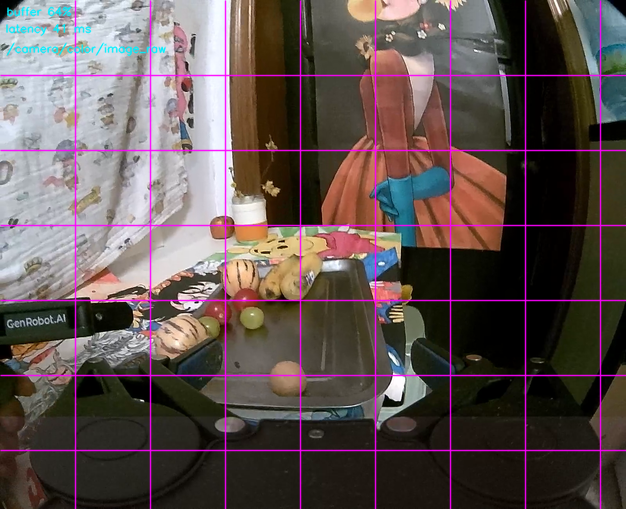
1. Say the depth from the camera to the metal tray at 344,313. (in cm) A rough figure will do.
31 centimeters.
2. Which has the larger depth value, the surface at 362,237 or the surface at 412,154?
The surface at 412,154.
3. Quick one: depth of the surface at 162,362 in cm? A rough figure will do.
8 centimeters.
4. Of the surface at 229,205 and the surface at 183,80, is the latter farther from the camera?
Nope.
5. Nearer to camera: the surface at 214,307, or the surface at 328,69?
The surface at 214,307.
